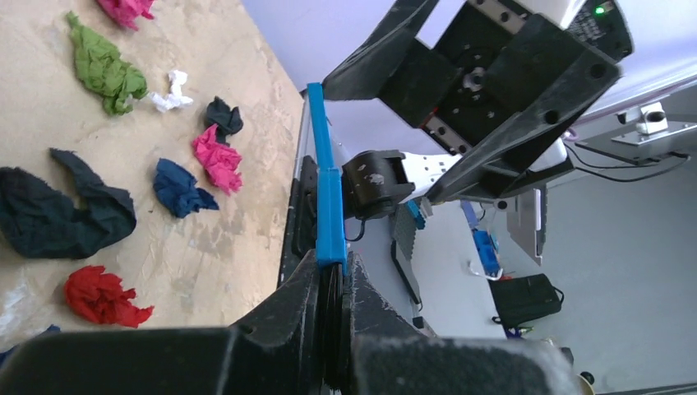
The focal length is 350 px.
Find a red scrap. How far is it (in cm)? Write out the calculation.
Location: (98, 299)
Endpoints: (69, 276), (138, 324)
Apparent span = √((138 − 69)² + (324 − 276)²) = 84 px
Physical span ≈ 5.0 cm
Distance = focal length × physical span / apparent span = 350 × 5.0 / 84 = 20.8 cm
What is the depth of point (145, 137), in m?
0.295
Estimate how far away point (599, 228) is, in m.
2.512
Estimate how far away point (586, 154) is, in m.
0.769
